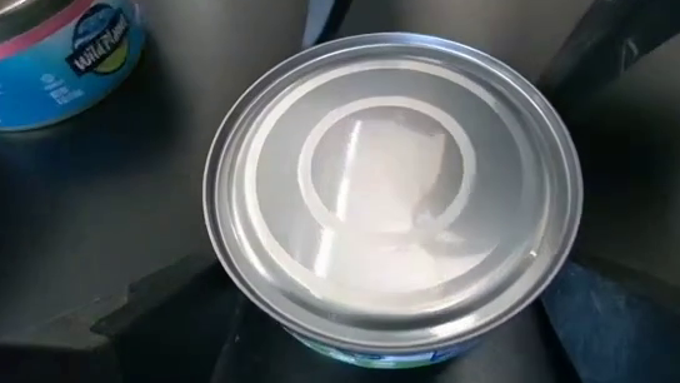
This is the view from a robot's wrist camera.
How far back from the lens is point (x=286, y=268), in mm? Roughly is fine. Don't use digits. Eighty millimetres
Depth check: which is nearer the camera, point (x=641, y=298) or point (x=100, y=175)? Point (x=641, y=298)
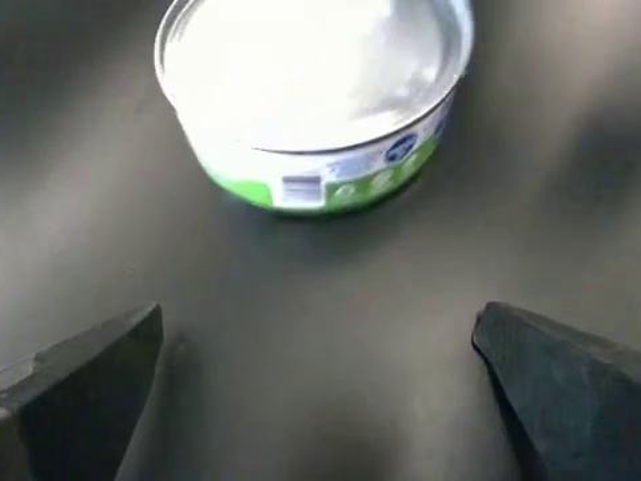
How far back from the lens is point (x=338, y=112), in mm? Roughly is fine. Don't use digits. Ninety-seven millimetres
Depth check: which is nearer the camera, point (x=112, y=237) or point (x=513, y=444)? Point (x=513, y=444)
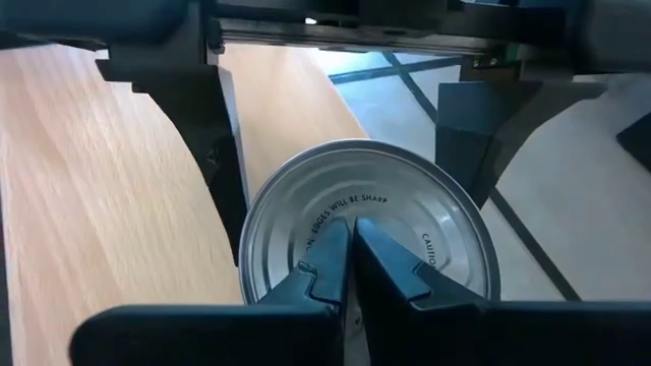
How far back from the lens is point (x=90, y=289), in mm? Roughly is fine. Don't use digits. One hundred thirty-seven millimetres
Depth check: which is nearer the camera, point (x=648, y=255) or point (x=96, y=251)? Point (x=96, y=251)
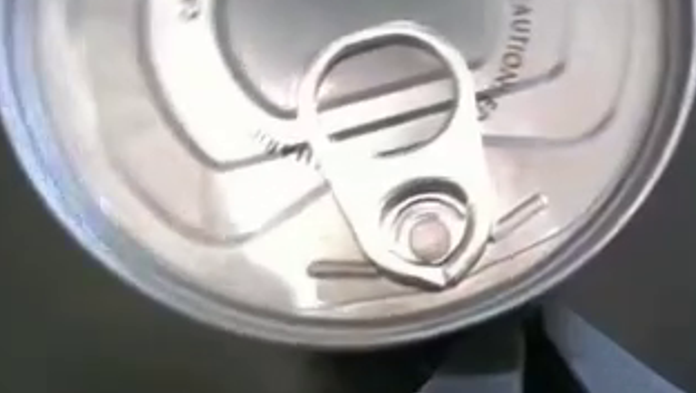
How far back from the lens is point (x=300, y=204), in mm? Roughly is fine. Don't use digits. Ninety-four millimetres
